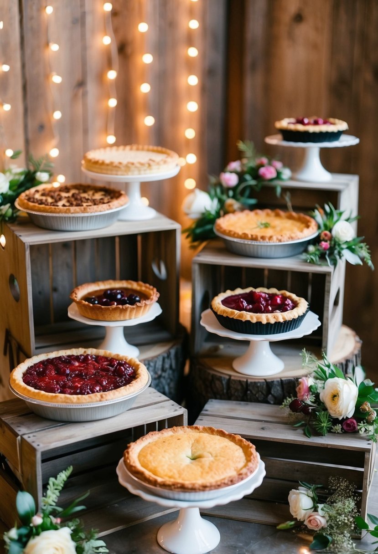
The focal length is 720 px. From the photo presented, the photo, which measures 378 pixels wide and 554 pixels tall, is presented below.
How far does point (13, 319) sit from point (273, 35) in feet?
6.17

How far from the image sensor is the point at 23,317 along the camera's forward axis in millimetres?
2514

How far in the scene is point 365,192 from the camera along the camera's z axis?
3.47m

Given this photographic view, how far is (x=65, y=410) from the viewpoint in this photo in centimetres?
203

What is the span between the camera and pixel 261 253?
260 centimetres

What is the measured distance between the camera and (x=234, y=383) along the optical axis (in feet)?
8.30

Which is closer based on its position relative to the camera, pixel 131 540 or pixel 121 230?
pixel 131 540

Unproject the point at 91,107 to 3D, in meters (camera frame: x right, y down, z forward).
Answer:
(-0.42, -0.73, 3.11)

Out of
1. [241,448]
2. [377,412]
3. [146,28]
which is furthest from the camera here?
[146,28]

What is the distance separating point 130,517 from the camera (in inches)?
85.7

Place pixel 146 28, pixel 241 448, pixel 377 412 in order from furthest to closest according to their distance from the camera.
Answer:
pixel 146 28 → pixel 377 412 → pixel 241 448

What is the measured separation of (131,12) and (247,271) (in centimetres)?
125

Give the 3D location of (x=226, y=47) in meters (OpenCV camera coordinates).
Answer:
(0.19, -1.16, 3.66)

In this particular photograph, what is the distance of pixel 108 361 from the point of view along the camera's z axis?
7.44ft

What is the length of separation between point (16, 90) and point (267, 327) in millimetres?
1373

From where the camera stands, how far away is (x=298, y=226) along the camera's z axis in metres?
2.66

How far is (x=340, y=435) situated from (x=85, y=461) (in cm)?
87

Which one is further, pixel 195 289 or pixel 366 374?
pixel 366 374

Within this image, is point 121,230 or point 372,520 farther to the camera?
point 121,230

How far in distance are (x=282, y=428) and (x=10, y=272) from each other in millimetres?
1108

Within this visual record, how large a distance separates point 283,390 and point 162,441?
0.61m

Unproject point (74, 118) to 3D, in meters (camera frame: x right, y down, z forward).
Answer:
(-0.48, -0.67, 3.05)

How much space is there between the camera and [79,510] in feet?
7.27
